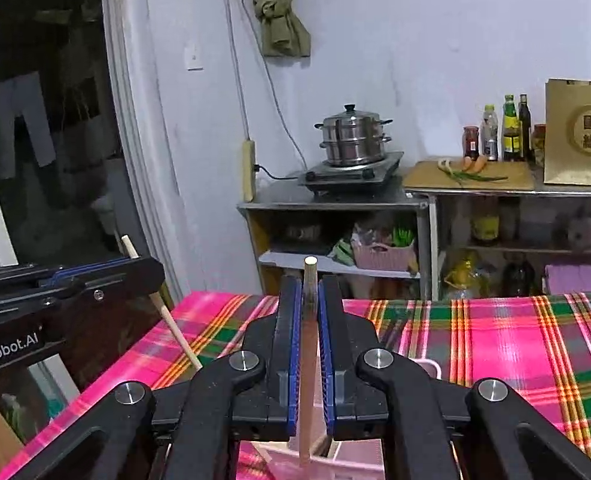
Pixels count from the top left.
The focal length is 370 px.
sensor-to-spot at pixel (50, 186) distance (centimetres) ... 236
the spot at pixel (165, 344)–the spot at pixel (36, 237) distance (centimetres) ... 245
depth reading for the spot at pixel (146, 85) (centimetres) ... 109
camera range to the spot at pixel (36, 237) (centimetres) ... 232
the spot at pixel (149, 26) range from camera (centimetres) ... 101
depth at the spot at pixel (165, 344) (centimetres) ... 61
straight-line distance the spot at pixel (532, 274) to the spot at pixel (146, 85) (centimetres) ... 168
